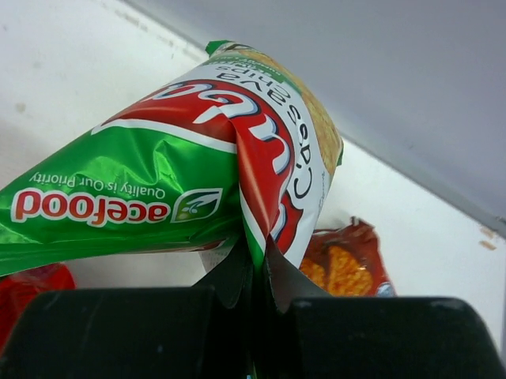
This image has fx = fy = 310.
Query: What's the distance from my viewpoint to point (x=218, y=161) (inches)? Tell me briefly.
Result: The depth is 4.4in.
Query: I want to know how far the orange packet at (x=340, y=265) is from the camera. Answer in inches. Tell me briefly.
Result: It's about 11.5in away.
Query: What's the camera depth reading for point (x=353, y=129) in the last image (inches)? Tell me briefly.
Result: Somewhere near 16.5in.
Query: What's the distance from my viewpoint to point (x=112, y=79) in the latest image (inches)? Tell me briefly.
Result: Approximately 12.3in.
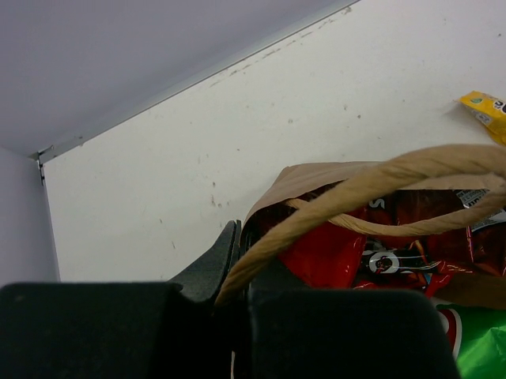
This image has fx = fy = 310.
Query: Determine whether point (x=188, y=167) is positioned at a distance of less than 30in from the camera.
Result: Yes
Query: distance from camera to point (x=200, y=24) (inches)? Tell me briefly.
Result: The depth is 20.3in.
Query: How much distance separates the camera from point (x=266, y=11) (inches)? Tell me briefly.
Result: Point (x=266, y=11) sits about 21.3in away.
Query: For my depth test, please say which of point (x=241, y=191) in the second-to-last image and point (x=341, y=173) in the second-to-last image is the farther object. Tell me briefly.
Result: Point (x=341, y=173) in the second-to-last image, it's more distant.
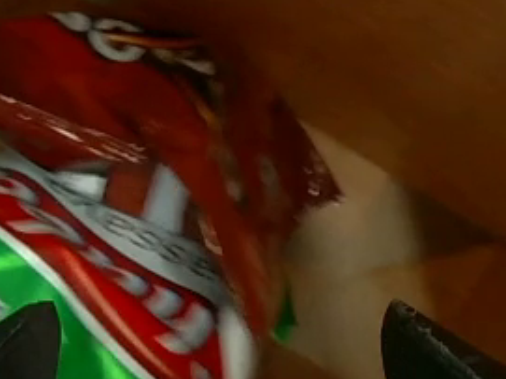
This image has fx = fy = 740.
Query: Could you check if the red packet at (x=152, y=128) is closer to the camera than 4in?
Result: No
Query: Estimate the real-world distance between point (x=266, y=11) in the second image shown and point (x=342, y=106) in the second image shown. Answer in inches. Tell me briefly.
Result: It comes to 8.8in.
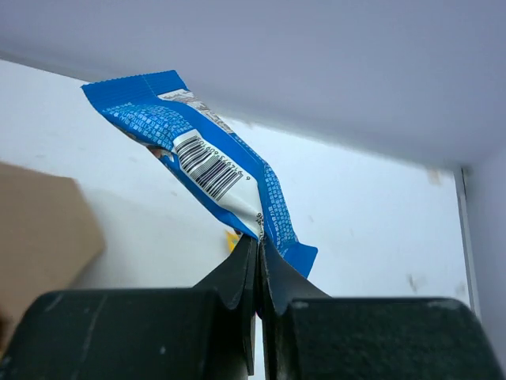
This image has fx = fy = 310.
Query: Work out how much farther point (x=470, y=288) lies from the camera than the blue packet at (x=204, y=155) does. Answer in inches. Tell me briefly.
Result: The gap is 15.9in.
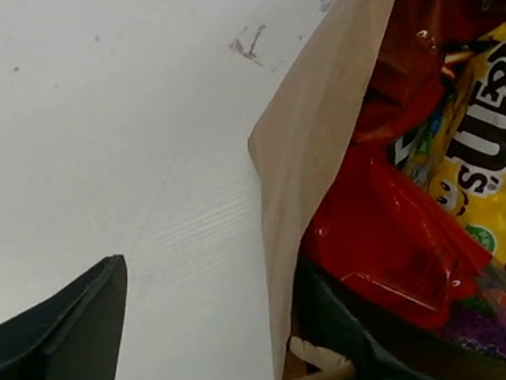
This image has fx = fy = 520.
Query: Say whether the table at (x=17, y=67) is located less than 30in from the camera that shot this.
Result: Yes
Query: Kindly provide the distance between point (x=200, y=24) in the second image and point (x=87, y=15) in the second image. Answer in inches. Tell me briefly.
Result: 6.6in or so.
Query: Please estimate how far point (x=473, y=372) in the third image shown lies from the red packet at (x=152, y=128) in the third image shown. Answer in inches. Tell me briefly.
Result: Looks like 6.6in.
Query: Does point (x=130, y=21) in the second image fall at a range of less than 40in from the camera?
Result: Yes
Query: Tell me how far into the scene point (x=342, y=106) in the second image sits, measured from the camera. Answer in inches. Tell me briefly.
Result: About 19.5in.
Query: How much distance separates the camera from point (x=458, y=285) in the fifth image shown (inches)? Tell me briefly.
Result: It's about 7.7in away.
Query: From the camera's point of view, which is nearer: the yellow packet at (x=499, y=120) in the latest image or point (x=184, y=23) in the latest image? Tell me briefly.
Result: Going with the yellow packet at (x=499, y=120) in the latest image.
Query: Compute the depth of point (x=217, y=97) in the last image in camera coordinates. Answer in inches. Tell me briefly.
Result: I'd say 17.2in.
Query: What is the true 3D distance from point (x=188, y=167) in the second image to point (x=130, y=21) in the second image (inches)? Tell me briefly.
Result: Approximately 9.4in.
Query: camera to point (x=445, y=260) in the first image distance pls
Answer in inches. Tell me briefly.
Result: 16.5in from the camera.
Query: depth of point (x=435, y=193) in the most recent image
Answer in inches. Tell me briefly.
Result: Approximately 8.8in.
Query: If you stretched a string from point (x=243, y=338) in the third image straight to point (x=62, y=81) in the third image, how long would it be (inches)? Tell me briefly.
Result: Looks like 4.1in.
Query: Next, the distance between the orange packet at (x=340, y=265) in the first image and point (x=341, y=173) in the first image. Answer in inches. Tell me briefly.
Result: approx 5.3in
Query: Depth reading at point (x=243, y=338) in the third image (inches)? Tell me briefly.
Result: Estimated at 9.1in.
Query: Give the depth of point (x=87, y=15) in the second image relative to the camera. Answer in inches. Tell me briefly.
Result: Its depth is about 17.2in.
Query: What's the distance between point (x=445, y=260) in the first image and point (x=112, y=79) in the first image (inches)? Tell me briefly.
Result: approx 18.3in
